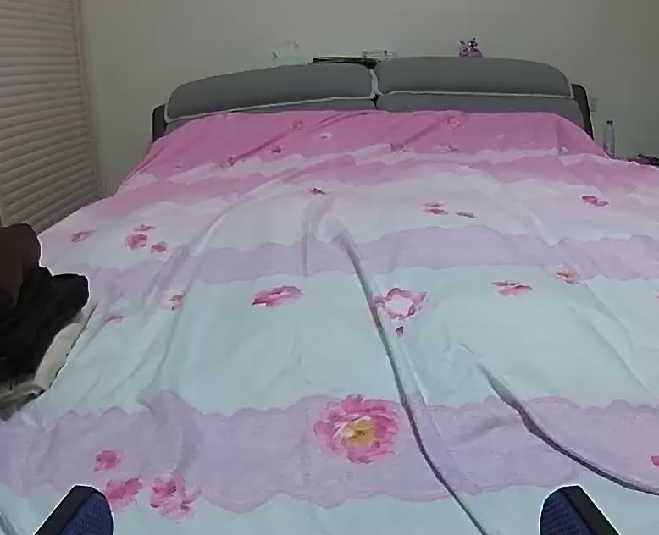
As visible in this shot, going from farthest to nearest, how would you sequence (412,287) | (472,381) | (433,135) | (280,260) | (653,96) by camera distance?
1. (653,96)
2. (433,135)
3. (280,260)
4. (412,287)
5. (472,381)

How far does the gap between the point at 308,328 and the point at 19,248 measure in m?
0.387

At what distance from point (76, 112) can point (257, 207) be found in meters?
1.819

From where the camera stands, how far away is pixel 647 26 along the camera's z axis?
2.127 m

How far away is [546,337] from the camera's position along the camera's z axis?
0.542 meters

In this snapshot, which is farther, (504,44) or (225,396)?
(504,44)

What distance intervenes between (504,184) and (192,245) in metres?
0.693

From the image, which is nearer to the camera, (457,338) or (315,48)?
(457,338)

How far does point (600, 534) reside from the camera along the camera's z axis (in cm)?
7.9

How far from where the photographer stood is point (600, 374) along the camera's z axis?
48.7 cm

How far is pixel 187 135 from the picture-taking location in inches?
70.22

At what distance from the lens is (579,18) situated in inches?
85.89

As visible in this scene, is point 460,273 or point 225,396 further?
point 460,273

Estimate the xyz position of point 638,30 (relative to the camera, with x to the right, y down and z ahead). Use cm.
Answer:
(156.4, -128.3, 214.4)

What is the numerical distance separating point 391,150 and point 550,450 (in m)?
1.255

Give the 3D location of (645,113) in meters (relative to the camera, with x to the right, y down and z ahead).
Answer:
(1.641, -0.870, 2.302)

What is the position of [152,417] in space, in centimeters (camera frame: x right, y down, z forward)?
(-17.4, 14.3, 47.3)

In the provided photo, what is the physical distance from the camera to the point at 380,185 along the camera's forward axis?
1113 mm

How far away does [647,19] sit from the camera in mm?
2113

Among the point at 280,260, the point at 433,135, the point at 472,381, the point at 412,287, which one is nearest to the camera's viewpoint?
the point at 472,381

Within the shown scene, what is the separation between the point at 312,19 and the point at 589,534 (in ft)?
8.345

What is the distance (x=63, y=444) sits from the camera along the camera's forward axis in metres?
0.442

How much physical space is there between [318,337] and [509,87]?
1928 mm
